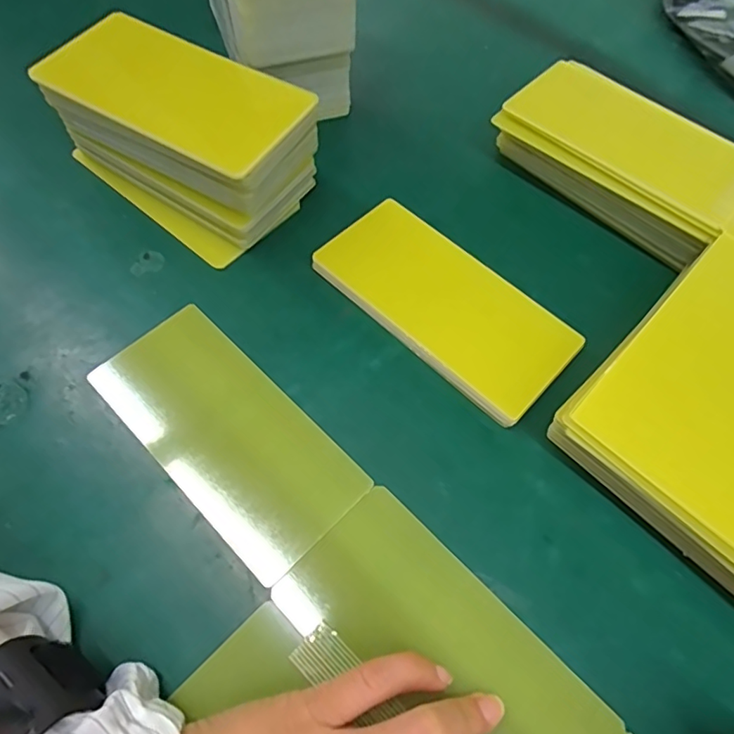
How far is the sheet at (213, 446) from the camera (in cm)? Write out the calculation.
Opposite edges: (132, 343), (321, 537)
Actual span: about 13.3 cm
Span in pixels = sqrt((321 - 132)^2 + (537 - 343)^2) = 271 px
Focal length: about 540 px
Depth = focal length * actual span / span in pixels = 540 * 13.3 / 271 = 26.5 cm
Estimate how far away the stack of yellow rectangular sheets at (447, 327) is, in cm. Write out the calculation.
Opposite edges: (351, 224), (548, 387)
Actual span: about 14.1 cm
Span in pixels = sqrt((548 - 351)^2 + (387 - 224)^2) = 256 px
Depth = focal length * actual span / span in pixels = 540 * 14.1 / 256 = 29.7 cm
